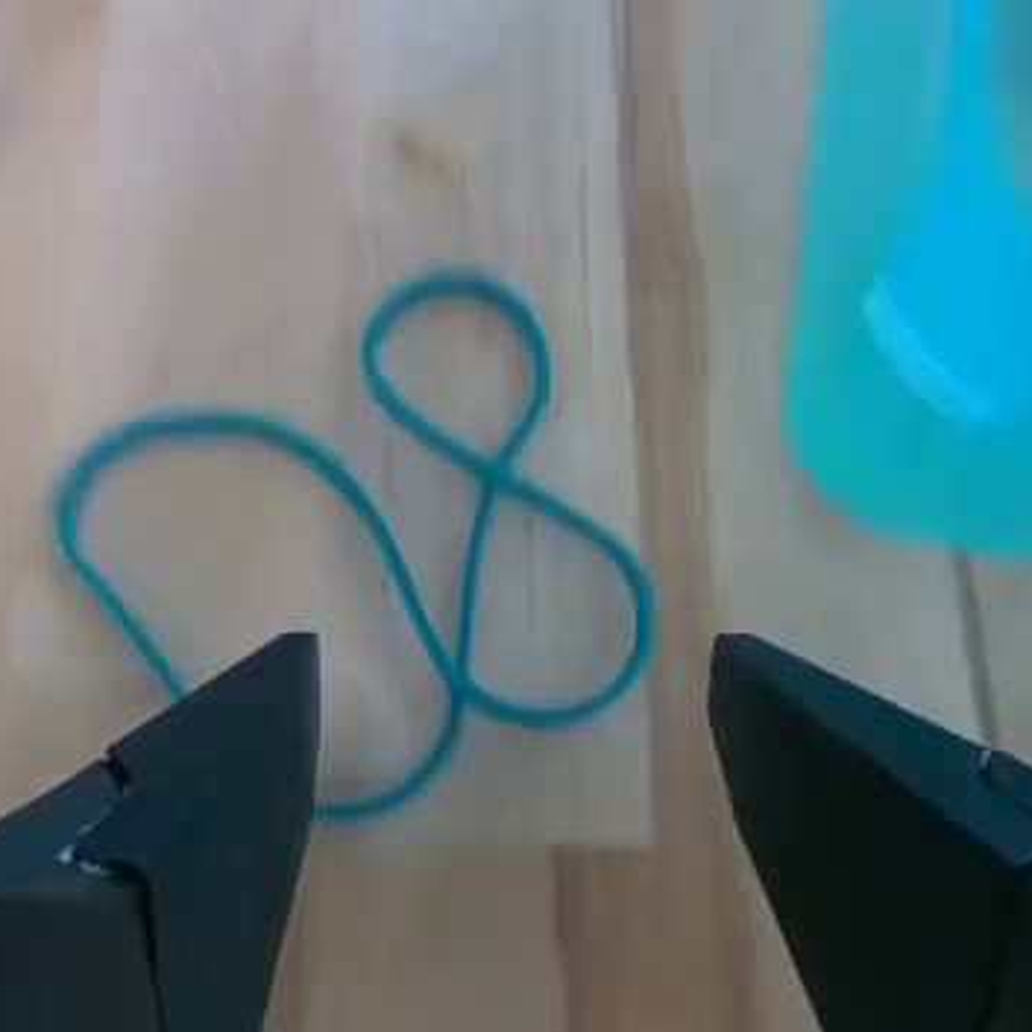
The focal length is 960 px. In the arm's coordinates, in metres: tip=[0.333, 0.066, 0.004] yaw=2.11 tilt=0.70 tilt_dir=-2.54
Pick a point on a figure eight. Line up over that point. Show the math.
Figure eight: pixel (391, 558)
Where the gripper would land: (534, 706)
Offset right in the image: about -0.019 m
Offset up in the image: about 0.021 m
Image right, in the arm's axes = (cos(yaw), sin(yaw)) = (cos(2.11), sin(2.11)) = (-0.513, 0.858)
Image up, in the arm's axes = (-sin(yaw), cos(yaw)) = (-0.858, -0.513)
Move = offset right * image right + offset up * image up = -0.019 * (-0.513, 0.858) + 0.021 * (-0.858, -0.513) = (-0.008, -0.027) m
Goal = tip + move = (0.333, 0.066) + (-0.008, -0.027) = (0.325, 0.039) m
Distance to move = sqrt((-0.008)^2 + (-0.027)^2) = 0.028 m
Already lined up (within 0.02 m)? 0.028 >= 0.02, so no
